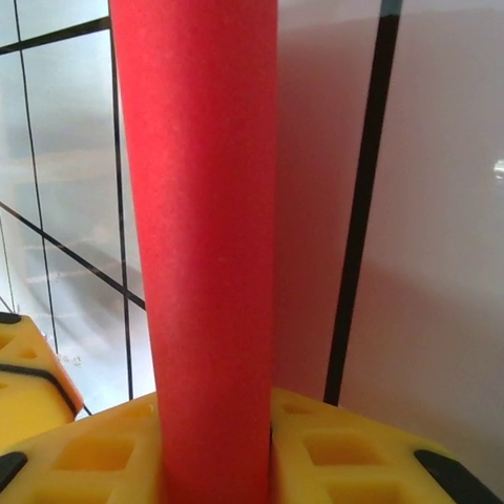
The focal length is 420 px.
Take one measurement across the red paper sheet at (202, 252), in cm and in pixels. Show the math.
Real size ≈ 1.6 cm
Opposite edges: (141, 252), (273, 252)
Size in the image = 273 − 141 = 132 px
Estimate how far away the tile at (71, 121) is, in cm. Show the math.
Real size ≈ 9.3 cm
Opposite edges: (66, 41), (80, 254)
Size in the image = √((80 − 66)² + (254 − 41)²) = 213 px
Distance from the camera = focal length × real size ÷ size in the image = 420 × 9.3 ÷ 213 = 18.3 cm
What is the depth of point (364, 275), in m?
0.08
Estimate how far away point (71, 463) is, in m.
0.07
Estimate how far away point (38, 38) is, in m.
0.19
